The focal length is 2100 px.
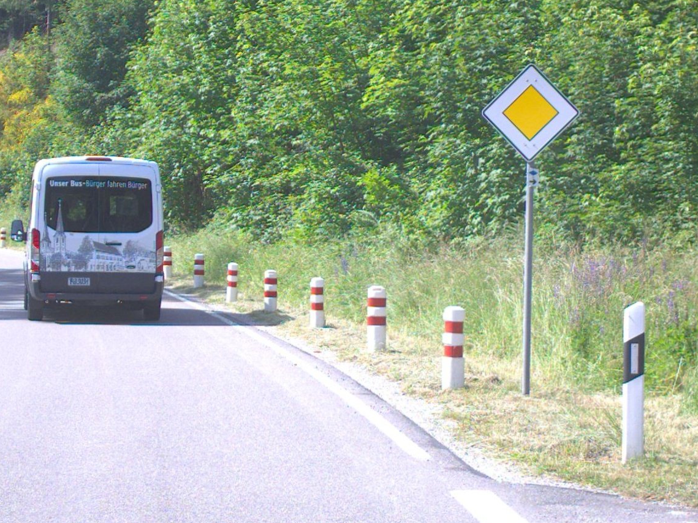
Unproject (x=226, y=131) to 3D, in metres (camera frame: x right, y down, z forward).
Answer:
(-3.12, -3.30, 53.40)

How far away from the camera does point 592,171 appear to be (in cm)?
3342

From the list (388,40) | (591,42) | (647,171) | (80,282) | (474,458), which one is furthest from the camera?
(388,40)

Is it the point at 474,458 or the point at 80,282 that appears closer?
the point at 474,458

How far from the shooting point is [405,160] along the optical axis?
44.7m

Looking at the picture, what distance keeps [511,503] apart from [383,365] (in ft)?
34.7

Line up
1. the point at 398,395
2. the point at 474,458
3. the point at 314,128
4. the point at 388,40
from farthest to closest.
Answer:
the point at 314,128 > the point at 388,40 > the point at 398,395 > the point at 474,458

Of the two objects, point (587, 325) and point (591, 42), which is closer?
point (587, 325)

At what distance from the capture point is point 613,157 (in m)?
32.8

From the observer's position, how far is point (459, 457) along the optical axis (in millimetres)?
13557

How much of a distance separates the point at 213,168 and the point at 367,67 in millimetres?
19091

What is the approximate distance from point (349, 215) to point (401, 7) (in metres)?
4.48

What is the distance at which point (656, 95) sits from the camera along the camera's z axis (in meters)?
31.9

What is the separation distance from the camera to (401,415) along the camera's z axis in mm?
16274

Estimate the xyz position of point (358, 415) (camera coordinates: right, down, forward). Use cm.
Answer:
(8, 119, 1634)

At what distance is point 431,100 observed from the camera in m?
38.9

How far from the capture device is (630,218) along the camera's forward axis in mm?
28653

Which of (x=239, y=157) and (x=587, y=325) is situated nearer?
(x=587, y=325)

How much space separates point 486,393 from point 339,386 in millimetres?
1796

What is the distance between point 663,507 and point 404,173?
27478mm

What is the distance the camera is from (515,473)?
12.8 m

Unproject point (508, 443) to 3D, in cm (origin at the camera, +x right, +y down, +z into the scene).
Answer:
(107, 121, 1413)

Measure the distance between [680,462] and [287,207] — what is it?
126 feet
